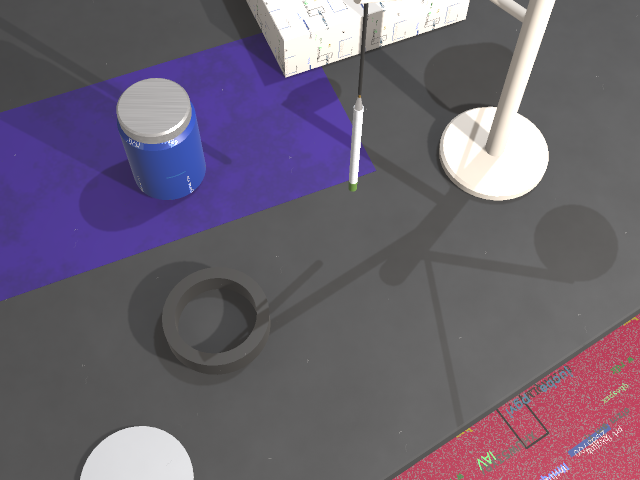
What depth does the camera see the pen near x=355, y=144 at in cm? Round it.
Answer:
~72 centimeters
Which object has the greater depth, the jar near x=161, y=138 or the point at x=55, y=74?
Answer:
the point at x=55, y=74
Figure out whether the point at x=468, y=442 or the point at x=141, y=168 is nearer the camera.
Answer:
the point at x=141, y=168
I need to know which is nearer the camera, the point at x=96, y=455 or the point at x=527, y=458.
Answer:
the point at x=96, y=455
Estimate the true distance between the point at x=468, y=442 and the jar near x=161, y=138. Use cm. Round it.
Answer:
~82 centimeters
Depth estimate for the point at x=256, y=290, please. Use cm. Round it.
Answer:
~81 centimeters
